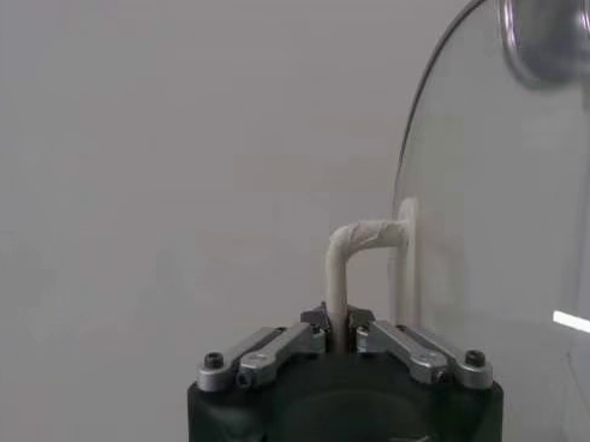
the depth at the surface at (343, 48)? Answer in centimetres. The surface at (343, 48) appears at a camera distance of 54 cm.
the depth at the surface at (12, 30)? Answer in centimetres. The surface at (12, 30) appears at a camera distance of 56 cm.
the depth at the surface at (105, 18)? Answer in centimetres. The surface at (105, 18) appears at a camera distance of 55 cm.
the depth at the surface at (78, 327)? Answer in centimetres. The surface at (78, 327) appears at a camera distance of 59 cm.
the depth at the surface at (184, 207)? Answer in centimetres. The surface at (184, 207) appears at a camera distance of 57 cm.
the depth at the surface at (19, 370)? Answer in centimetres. The surface at (19, 370) appears at a camera distance of 61 cm.
